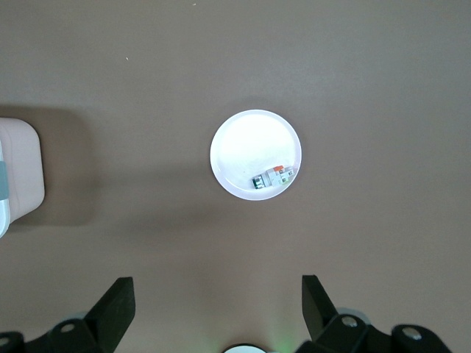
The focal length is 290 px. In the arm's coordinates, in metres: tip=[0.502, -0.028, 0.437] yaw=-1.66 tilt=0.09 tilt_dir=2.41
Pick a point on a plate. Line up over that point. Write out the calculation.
Plate: pixel (255, 141)
Spot straight below the gripper: (240, 167)
Offset right in the image ≈ 0.030 m
Offset up in the image ≈ 0.053 m
Image right, in the arm's axes = (cos(yaw), sin(yaw)) = (cos(-1.66), sin(-1.66)) = (-0.089, -0.996)
Image up, in the arm's axes = (-sin(yaw), cos(yaw)) = (0.996, -0.089)
Move = offset right × image right + offset up × image up = 0.030 × (-0.089, -0.996) + 0.053 × (0.996, -0.089) = (0.050, -0.035) m
Goal = tip + move = (0.502, -0.028) + (0.050, -0.035) = (0.552, -0.063) m
Distance to move = √(0.050² + (-0.035)²) = 0.061 m
Lined up to begin with (within 0.02 m)? 0.061 ≥ 0.02, so no
